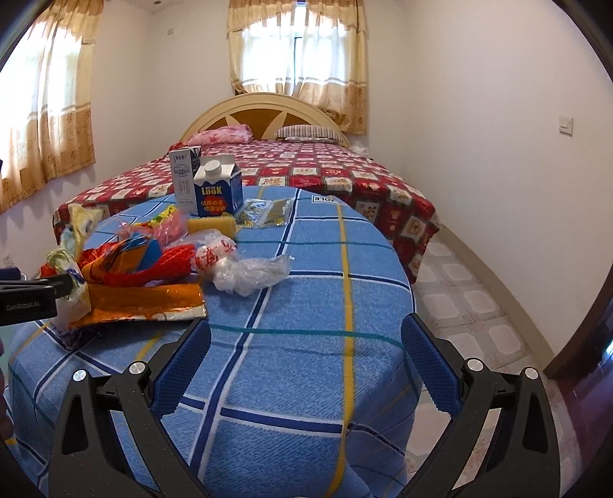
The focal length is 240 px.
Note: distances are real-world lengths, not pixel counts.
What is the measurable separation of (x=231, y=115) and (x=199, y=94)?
525mm

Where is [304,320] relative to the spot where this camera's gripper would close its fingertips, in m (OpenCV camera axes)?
(0.000, 0.020, 0.061)

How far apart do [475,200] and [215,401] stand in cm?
174.2

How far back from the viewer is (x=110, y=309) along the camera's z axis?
0.512 feet

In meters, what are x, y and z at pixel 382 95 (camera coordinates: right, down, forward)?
(0.890, -1.738, 2.122)

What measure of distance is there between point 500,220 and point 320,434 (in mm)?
1533

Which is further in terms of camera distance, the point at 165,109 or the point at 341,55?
the point at 165,109

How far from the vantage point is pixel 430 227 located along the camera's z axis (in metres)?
0.704

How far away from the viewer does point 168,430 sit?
0.093m

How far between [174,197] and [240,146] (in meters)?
1.524

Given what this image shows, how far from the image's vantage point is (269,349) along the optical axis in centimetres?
16.2

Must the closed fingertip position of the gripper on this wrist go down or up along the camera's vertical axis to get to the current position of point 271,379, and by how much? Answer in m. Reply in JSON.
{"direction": "down", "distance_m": 0.047}

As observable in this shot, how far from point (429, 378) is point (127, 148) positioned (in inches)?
121.72

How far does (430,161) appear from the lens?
71.49 inches

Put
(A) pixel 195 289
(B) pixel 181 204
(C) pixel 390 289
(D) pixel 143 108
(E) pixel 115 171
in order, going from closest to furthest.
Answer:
(A) pixel 195 289, (C) pixel 390 289, (B) pixel 181 204, (E) pixel 115 171, (D) pixel 143 108

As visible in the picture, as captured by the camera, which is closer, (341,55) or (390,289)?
(390,289)

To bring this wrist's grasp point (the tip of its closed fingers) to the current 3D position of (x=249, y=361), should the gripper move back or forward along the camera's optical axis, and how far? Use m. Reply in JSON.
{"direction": "forward", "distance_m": 0.023}

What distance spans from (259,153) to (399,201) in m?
0.942

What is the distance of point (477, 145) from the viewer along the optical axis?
1158mm

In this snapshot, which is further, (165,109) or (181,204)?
(165,109)

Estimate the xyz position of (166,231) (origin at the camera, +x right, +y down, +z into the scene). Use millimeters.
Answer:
(-182, -27, 279)

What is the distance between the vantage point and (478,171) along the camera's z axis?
3.943ft

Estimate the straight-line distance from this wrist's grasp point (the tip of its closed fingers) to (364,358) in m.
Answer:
0.063

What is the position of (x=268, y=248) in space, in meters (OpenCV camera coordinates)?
(-0.045, -0.004, 0.307)

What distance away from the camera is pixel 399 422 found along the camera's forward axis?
12.9cm

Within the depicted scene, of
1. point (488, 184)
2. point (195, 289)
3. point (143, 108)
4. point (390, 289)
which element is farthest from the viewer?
point (143, 108)

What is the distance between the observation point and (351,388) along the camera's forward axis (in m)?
0.129
